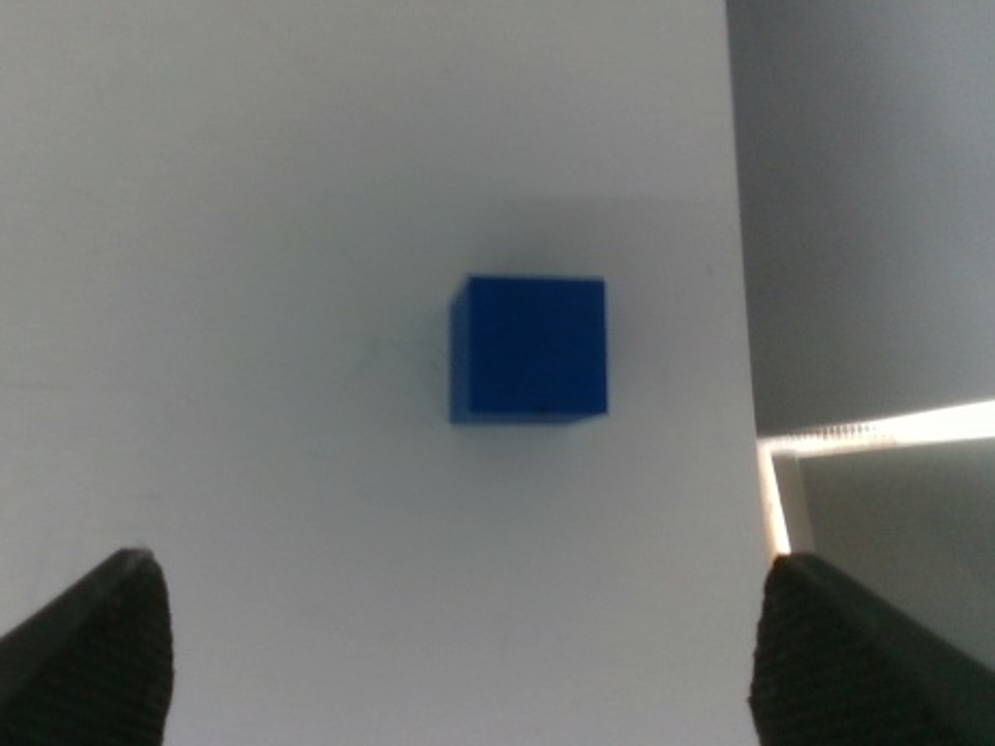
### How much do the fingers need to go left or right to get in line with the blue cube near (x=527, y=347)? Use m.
Something like 0.031 m right.

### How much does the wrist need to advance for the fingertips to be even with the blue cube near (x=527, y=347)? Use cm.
Estimated 21.4 cm.

